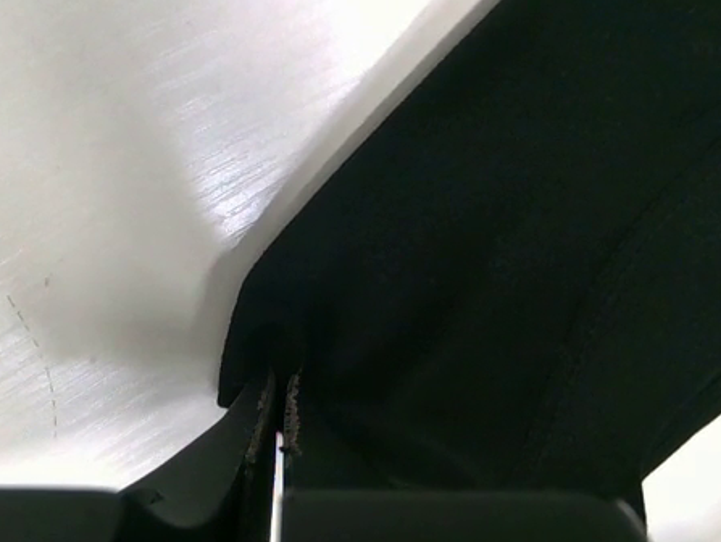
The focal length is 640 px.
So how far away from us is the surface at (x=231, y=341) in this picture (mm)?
141 millimeters
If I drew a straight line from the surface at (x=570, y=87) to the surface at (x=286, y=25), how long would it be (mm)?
63 millimeters
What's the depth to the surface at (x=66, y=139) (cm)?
10.9 centimeters
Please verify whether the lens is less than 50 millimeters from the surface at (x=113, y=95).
No
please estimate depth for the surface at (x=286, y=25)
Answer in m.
0.116 meters
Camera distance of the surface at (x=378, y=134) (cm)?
13.1 centimeters
